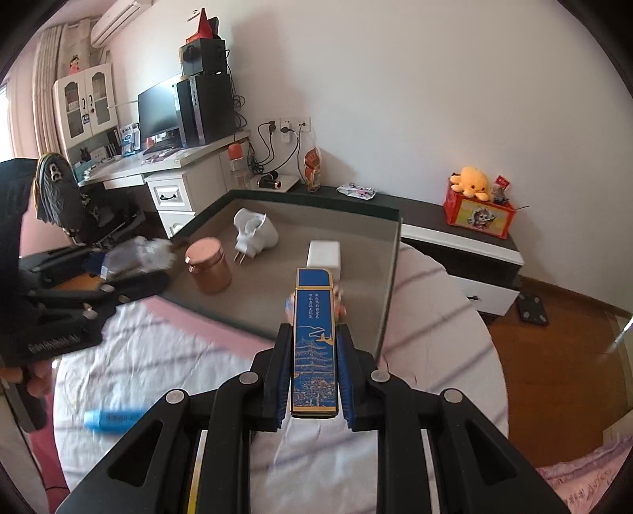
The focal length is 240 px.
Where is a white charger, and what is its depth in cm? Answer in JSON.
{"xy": [324, 254], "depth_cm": 29.5}
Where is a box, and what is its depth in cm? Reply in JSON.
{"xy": [491, 218], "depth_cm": 87.0}
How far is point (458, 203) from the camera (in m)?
0.90
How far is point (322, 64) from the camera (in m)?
0.86
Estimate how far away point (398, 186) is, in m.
1.17
